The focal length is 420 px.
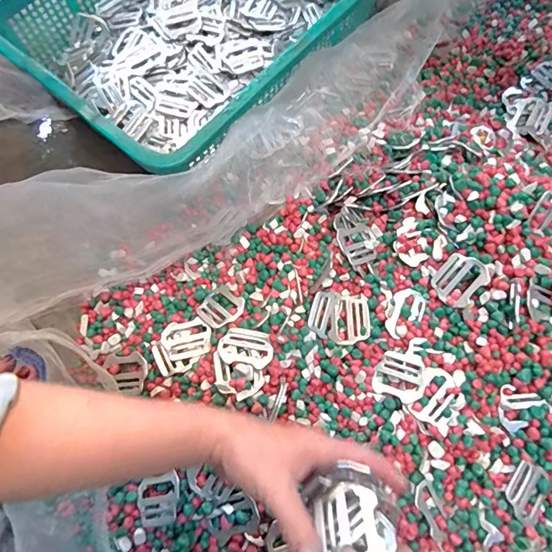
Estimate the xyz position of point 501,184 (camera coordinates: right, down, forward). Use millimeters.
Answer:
(258, -104, 477)

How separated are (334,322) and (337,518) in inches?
8.65

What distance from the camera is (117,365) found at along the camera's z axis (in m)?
0.487

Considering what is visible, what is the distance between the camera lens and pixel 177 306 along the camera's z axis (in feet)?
1.677

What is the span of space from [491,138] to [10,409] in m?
0.613

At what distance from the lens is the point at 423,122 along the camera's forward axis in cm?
56.3

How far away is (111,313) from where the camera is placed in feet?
1.685

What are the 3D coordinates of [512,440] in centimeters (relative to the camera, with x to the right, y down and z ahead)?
(24.6, 17.1, 43.5)

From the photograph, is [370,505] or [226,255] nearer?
[370,505]

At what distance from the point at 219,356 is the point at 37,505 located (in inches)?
9.34

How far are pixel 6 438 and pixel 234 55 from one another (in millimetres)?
542

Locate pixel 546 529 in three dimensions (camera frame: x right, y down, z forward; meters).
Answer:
(0.267, 0.250, 0.412)

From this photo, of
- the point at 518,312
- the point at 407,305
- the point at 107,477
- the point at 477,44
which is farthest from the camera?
the point at 477,44

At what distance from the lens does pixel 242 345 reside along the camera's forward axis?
0.448 m

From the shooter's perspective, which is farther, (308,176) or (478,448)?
(308,176)

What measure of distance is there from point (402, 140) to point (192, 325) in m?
0.339

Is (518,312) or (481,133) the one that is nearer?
(518,312)

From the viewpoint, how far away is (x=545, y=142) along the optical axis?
55.8 cm

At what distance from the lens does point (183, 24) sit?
1.994ft

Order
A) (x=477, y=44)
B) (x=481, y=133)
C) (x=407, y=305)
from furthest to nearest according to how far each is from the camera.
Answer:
(x=477, y=44) → (x=481, y=133) → (x=407, y=305)

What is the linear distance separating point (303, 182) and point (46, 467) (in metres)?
0.387

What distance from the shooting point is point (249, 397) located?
0.421 meters

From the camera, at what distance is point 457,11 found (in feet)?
2.242
